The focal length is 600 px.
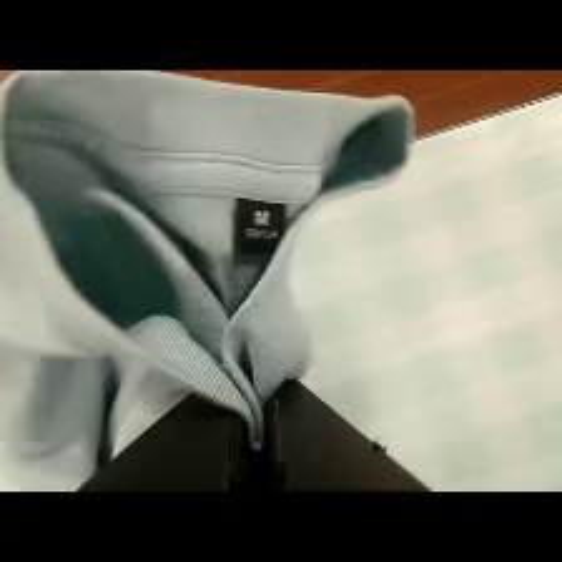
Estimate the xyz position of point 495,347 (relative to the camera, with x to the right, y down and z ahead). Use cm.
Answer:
(20.8, 5.0, 53.7)

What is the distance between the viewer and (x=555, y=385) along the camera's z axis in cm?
52.5

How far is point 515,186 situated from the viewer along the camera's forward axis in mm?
576

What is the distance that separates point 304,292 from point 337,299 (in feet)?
0.102

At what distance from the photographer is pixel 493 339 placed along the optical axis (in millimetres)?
539

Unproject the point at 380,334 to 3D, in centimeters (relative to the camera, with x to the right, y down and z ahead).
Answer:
(10.8, 4.0, 54.9)

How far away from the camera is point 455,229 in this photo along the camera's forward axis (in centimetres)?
57.0

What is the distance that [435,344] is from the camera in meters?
0.542

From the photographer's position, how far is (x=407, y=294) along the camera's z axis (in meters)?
0.557

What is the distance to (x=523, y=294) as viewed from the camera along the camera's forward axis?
548 millimetres

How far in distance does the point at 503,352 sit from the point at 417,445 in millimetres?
113

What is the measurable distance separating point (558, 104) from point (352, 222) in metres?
0.240

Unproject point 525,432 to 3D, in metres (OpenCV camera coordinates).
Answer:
(0.226, 0.122, 0.516)

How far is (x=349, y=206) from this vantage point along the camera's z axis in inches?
22.96

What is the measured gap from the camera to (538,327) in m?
0.539

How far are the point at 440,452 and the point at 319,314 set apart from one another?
0.159 metres

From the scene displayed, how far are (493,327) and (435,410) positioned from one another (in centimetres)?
9.2

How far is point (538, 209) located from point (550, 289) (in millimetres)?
79
